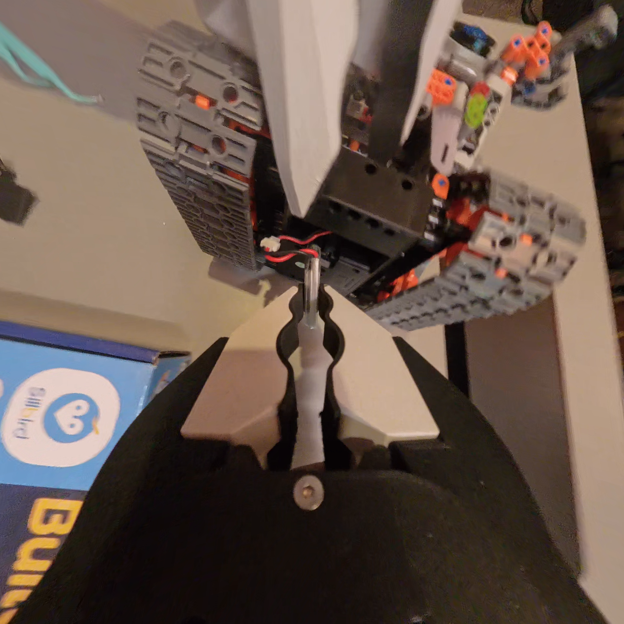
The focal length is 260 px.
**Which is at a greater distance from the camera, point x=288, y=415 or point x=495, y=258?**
Point x=495, y=258

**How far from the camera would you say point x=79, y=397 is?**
4.9 in

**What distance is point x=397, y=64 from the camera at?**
3.8 in

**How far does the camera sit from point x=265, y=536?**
1.7 in

